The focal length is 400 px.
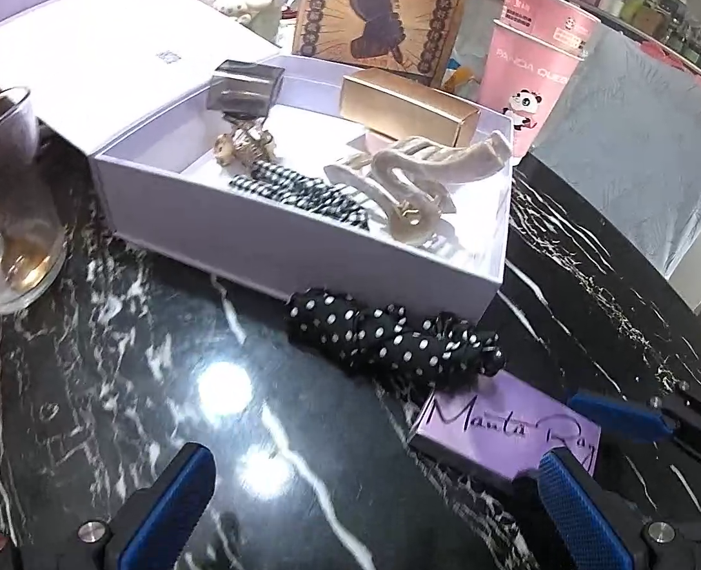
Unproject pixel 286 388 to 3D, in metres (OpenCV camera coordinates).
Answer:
(-0.029, 0.046, 0.173)

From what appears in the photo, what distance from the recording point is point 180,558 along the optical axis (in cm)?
11.5

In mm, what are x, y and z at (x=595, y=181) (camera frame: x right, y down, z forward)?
(525, -241, 725)

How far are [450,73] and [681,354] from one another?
6.715 ft

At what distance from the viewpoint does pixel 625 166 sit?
0.679 meters

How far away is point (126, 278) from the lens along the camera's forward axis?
0.659 ft

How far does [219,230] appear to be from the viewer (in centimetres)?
18.9

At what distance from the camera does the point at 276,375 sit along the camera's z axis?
17.6 centimetres

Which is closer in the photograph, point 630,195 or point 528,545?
point 528,545

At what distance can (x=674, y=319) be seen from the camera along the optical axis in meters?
0.255

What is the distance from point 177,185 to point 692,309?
1809 millimetres

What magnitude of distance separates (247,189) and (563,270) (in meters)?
0.225

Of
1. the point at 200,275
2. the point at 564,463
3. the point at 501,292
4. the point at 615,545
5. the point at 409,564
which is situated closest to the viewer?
the point at 615,545

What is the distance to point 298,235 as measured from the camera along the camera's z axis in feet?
0.568

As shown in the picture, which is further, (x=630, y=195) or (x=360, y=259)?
(x=630, y=195)

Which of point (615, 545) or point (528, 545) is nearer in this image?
point (615, 545)

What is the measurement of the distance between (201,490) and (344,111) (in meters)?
0.287

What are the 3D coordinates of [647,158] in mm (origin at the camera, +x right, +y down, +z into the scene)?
(625, -296, 643)

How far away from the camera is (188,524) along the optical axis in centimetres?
8.3

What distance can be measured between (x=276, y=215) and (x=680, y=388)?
22.1 cm

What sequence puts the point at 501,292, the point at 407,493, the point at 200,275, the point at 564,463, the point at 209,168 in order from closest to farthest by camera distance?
the point at 564,463 < the point at 407,493 < the point at 200,275 < the point at 501,292 < the point at 209,168

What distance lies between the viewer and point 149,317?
18.6cm

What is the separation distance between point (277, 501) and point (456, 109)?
27.2cm
